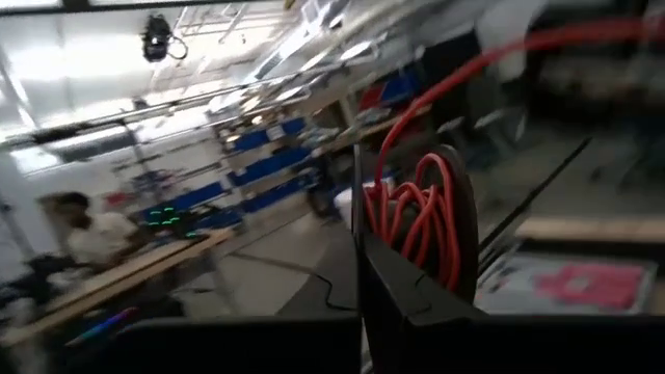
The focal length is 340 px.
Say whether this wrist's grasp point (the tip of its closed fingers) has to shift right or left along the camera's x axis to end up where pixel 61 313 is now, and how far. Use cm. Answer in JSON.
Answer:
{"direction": "left", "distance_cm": 143.1}

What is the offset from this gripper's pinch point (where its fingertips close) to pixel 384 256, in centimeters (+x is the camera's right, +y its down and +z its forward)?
(0.3, -0.2, -2.5)

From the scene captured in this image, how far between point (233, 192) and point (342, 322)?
5.345m

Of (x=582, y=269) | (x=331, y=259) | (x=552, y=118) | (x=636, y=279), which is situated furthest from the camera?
(x=582, y=269)

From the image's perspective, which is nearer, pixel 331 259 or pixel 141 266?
pixel 331 259

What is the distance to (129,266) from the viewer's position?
226.1 cm

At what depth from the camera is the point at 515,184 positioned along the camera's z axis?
3.150m

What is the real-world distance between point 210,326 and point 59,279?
120.13 inches

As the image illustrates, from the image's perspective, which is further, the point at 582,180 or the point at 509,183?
the point at 509,183

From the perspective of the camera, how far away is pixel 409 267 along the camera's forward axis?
77mm

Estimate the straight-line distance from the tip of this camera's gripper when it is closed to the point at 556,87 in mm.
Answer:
115

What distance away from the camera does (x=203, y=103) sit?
5.328 metres

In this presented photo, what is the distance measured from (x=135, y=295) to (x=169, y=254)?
323 millimetres

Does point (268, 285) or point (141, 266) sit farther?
point (268, 285)

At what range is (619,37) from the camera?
0.122 m

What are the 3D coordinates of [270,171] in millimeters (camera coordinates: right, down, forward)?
(-1021, -287, 5381)

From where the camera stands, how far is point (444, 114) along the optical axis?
137.00 inches

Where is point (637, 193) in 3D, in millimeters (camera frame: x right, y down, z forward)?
(2052, 26, 2253)

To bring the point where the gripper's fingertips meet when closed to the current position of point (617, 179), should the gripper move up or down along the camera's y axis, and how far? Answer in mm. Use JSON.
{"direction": "up", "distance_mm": 102}

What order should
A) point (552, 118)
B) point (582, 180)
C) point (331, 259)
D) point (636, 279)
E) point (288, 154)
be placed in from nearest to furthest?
point (331, 259)
point (552, 118)
point (636, 279)
point (582, 180)
point (288, 154)

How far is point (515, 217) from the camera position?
8.452 feet

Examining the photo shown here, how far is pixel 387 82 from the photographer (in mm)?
4808

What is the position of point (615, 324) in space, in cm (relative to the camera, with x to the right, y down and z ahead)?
(3.1, 1.5, 3.6)

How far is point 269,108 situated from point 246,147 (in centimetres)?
77.8

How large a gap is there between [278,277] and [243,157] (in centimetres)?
262.2

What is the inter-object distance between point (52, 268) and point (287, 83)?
4273 mm

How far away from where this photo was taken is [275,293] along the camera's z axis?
290.5cm
